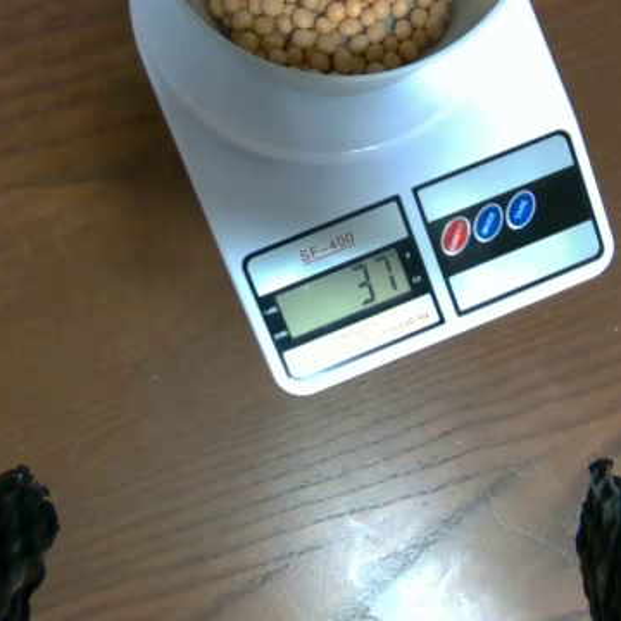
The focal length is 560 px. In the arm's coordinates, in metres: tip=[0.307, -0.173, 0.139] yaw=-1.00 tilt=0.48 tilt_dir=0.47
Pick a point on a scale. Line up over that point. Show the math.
Scale: pixel (401, 197)
Going straight down, the gripper lands at: (297, 397)
Error right in the picture: about 0.039 m
Error up in the picture: about 0.082 m
Picture right, in the arm's axes = (cos(yaw), sin(yaw)) = (cos(-1.00), sin(-1.00)) = (0.540, -0.841)
Picture up, in the arm's axes = (-sin(yaw), cos(yaw)) = (0.841, 0.540)
Move = error right * picture right + error up * picture up = 0.039 * (0.540, -0.841) + 0.082 * (0.841, 0.540) = (0.090, 0.011) m
New position = tip + move = (0.307, -0.173) + (0.090, 0.011) = (0.397, -0.162) m
Distance to move = sqrt(0.090^2 + 0.011^2) = 0.091 m
Lined up to begin with (within 0.02 m)? 0.091 >= 0.02, so no
